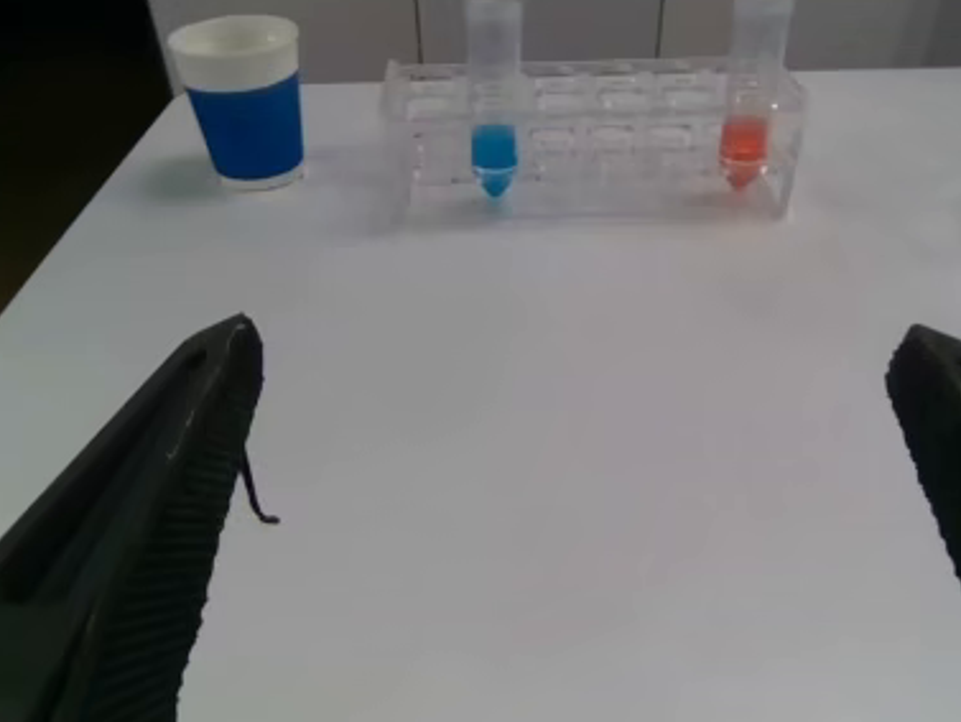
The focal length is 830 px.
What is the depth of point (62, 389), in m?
0.384
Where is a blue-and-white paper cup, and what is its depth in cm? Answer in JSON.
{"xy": [261, 133], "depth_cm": 51.0}
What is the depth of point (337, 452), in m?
0.348
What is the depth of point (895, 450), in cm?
34.1
